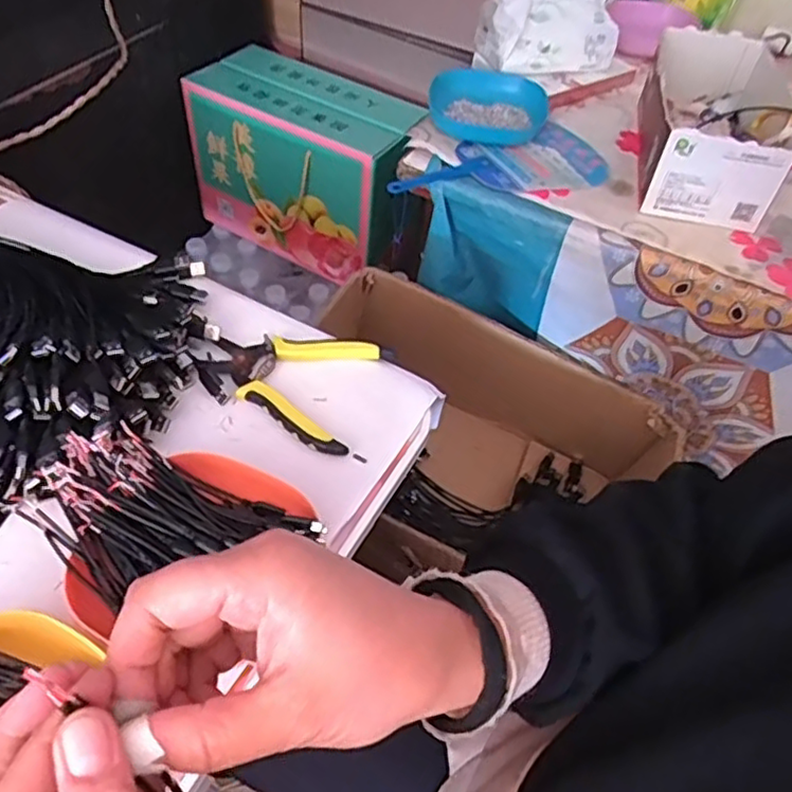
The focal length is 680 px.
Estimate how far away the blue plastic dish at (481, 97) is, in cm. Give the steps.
Edge pixels: (428, 99), (548, 115)
Real span ~ 14.3 cm
Span in the image = sqrt((548 - 428)**2 + (115 - 99)**2) = 121 px
Distance from the camera = focal length * real span / span in the image = 680 * 14.3 / 121 = 80.4 cm
